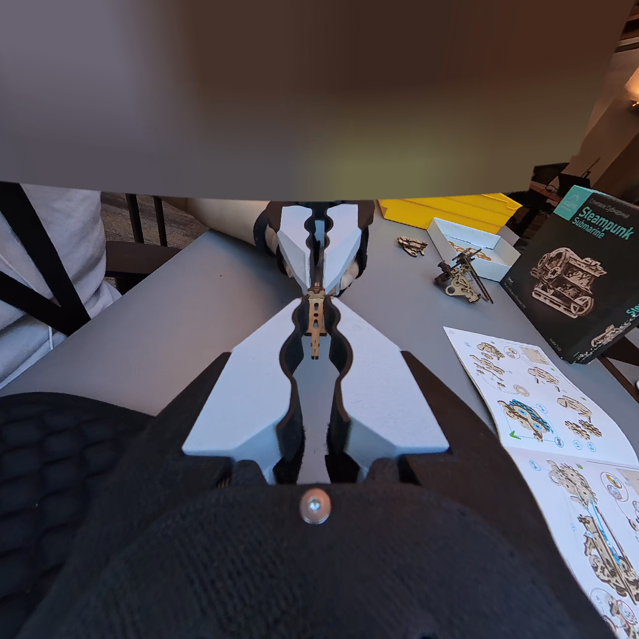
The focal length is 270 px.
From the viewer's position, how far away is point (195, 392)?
0.08 meters

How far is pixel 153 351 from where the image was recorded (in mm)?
218

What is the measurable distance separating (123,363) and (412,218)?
2.008ft

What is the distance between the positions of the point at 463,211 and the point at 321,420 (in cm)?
59.7

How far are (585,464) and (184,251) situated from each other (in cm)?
46.3

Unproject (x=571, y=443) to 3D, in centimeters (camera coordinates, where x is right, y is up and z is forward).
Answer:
(22.7, -11.1, 24.2)

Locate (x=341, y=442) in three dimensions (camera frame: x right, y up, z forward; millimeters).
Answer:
(6, -34, 74)

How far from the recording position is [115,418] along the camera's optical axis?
0.513ft

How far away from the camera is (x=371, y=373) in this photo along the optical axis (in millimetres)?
85

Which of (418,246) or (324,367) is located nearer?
(324,367)

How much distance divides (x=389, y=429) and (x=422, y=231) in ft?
2.10

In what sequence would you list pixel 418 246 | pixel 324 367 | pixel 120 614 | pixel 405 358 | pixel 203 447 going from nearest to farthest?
1. pixel 120 614
2. pixel 203 447
3. pixel 405 358
4. pixel 324 367
5. pixel 418 246

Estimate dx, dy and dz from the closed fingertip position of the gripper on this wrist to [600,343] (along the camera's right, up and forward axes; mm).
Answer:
(338, -42, 168)

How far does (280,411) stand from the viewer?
7.3 cm

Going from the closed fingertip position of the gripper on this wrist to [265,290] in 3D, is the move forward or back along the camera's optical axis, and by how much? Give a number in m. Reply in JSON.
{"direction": "forward", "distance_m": 0.162}

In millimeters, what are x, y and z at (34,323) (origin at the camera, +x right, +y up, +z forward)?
(-208, -3, 196)

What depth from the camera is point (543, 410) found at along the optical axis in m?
0.26

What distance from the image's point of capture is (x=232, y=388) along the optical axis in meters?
0.08

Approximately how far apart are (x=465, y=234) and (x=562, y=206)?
23.1 cm

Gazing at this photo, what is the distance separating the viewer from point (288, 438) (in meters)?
0.07

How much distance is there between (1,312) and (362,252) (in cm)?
24.8

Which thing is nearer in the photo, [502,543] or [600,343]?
[502,543]

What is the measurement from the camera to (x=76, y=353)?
0.20m

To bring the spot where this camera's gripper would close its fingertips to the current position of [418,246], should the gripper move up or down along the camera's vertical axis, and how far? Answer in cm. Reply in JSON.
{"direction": "up", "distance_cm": 12.5}

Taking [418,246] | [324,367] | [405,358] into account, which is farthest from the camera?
[418,246]

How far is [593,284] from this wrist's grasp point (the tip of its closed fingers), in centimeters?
38.4

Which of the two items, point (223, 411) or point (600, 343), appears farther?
point (600, 343)
